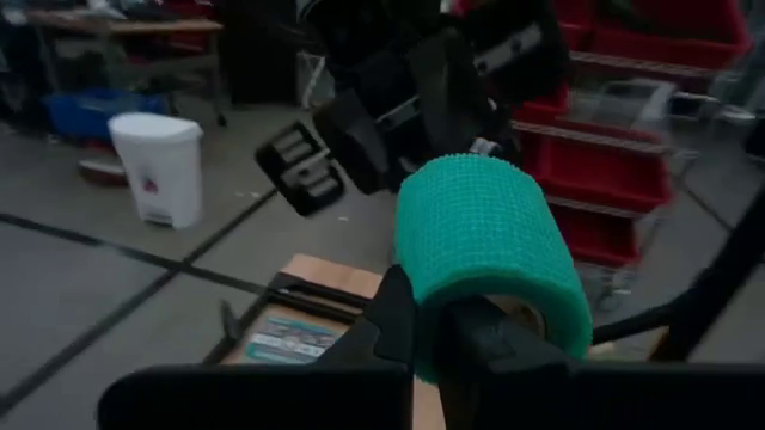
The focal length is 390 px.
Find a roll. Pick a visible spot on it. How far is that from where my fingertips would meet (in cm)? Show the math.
Where the fingertips would meet: pixel (420, 285), depth ≈ 11.0 cm
Roll: pixel (479, 240), depth ≈ 9.0 cm
Forward = object depth − fingertip depth = 9.0 − 11.0 = -2.0 cm
Right of the fingertips ≈ 1.2 cm
Down from the fingertips ≈ -1.4 cm
Distance = √(forward² + right² + down²) = √((-2.0)² + 1.2² + (-1.4)²) = 2.7 cm
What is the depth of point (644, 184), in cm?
185.7
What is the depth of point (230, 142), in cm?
366.2
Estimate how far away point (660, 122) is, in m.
1.95
